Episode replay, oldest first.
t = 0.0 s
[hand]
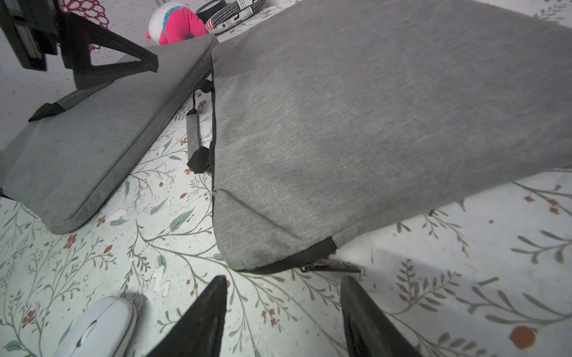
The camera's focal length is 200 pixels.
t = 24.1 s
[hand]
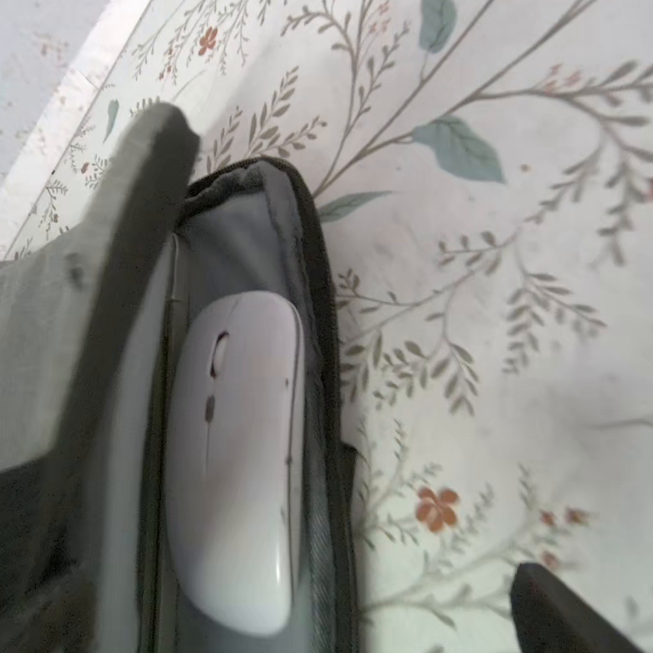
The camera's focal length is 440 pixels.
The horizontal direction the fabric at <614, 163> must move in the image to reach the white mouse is left.
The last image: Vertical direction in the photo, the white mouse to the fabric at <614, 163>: up.
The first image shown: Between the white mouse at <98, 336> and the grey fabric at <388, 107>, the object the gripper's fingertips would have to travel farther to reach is the white mouse.
